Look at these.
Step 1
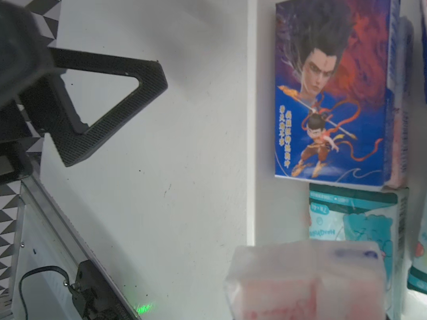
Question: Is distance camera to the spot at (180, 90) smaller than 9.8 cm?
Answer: no

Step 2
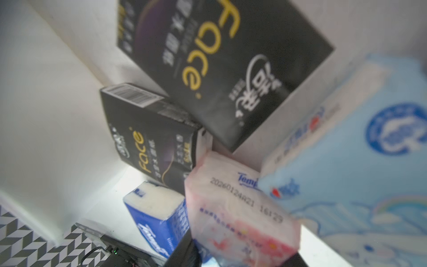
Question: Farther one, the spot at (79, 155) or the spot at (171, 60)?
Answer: the spot at (79, 155)

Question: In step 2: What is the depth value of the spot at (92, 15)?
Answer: ~7.1 cm

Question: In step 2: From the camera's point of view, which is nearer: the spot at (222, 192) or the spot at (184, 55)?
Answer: the spot at (184, 55)

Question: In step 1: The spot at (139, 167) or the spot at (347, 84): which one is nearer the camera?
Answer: the spot at (347, 84)

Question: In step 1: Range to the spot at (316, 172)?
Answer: ~11.2 cm

